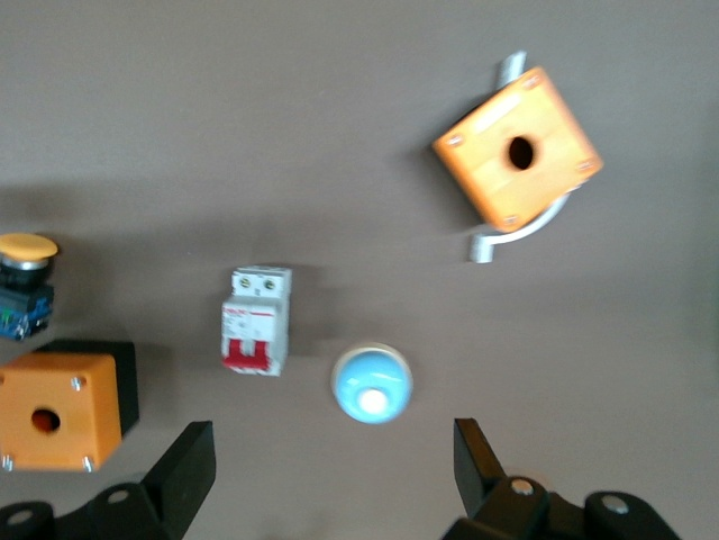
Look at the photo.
Along the viewing direction, how far away is the breaker at column 256, row 321, in centimeters?
Answer:
29.3 cm
Please estimate how far the breaker at column 256, row 321 lies from the surface at column 513, row 19. Report lengths in centimeters.
Answer:
28.3 cm
How far away does the dome at column 371, row 384 sit from the point where this was shot, in centimeters?
Answer:
33.1 cm
I'd like the distance from the camera to the surface at column 245, row 470. Report lengths in centimeters.
Answer:
38.8 cm
